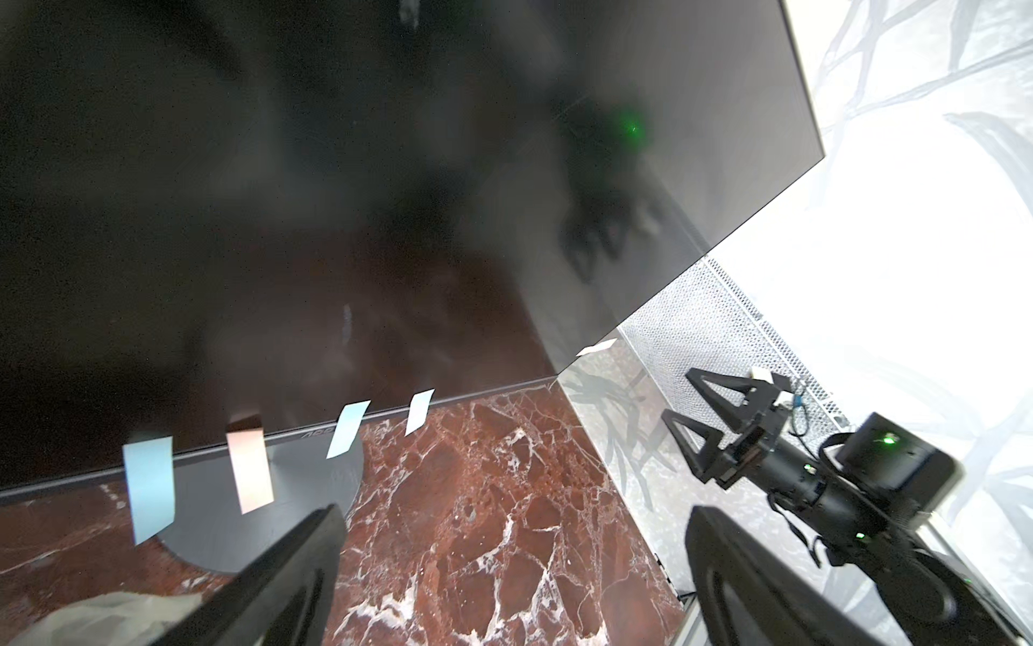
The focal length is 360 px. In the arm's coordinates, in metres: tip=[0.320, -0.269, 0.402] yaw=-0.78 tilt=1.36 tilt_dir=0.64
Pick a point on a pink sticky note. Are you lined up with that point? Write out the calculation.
Pink sticky note: pixel (249, 461)
Going straight down, the gripper lands: below the image
Error right in the image ≈ -0.077 m
Error up in the image ≈ 0.090 m
Image right, in the arm's axes = (cos(yaw), sin(yaw)) = (cos(-0.78), sin(-0.78)) = (0.711, -0.703)
Image up, in the arm's axes = (-sin(yaw), cos(yaw)) = (0.703, 0.711)
Move = error right × image right + error up × image up = -0.077 × (0.711, -0.703) + 0.090 × (0.703, 0.711) = (0.009, 0.118) m
New position = tip + move = (0.320, -0.269) + (0.009, 0.118) = (0.329, -0.151) m
Distance to move = √(0.009² + 0.118²) = 0.118 m
Lined up (within 0.02 m)? 0.118 ≥ 0.02, so no
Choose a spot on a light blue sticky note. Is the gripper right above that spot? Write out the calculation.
Light blue sticky note: pixel (145, 456)
Going straight down, the gripper lands: below the image
Error right in the image ≈ -0.123 m
Error up in the image ≈ 0.069 m
Image right, in the arm's axes = (cos(yaw), sin(yaw)) = (cos(-0.78), sin(-0.78)) = (0.711, -0.703)
Image up, in the arm's axes = (-sin(yaw), cos(yaw)) = (0.703, 0.711)
Move = error right × image right + error up × image up = -0.123 × (0.711, -0.703) + 0.069 × (0.703, 0.711) = (-0.039, 0.136) m
New position = tip + move = (0.320, -0.269) + (-0.039, 0.136) = (0.281, -0.133) m
Distance to move = √((-0.039)² + 0.136²) = 0.141 m
Lined up (within 0.02 m)? 0.141 ≥ 0.02, so no
